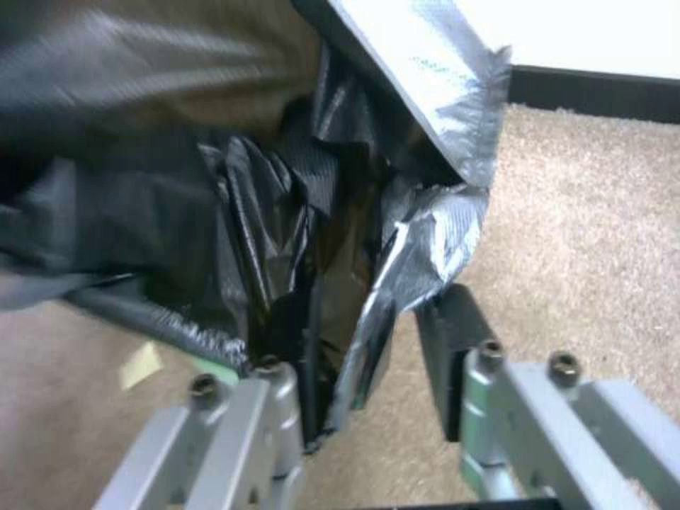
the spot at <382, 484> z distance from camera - 34 centimeters
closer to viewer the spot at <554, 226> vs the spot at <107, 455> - The spot at <107, 455>
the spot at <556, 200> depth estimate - 47 centimeters
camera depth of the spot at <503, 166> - 50 centimeters
